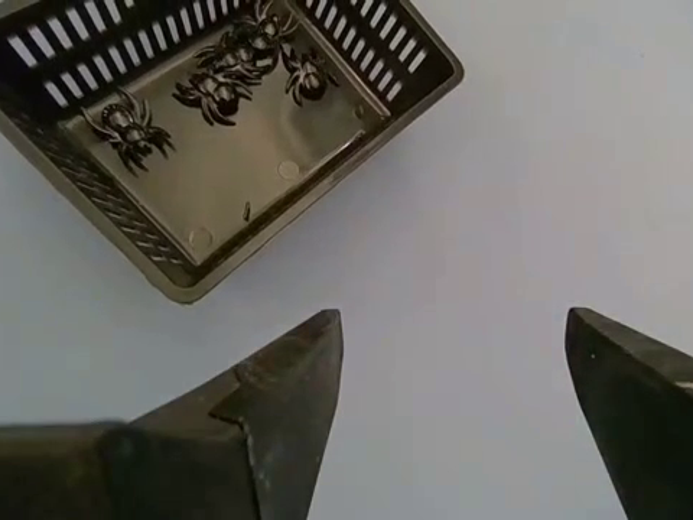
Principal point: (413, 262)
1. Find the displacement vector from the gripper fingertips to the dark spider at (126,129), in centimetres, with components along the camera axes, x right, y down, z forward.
(-13.5, -7.6, 9.6)
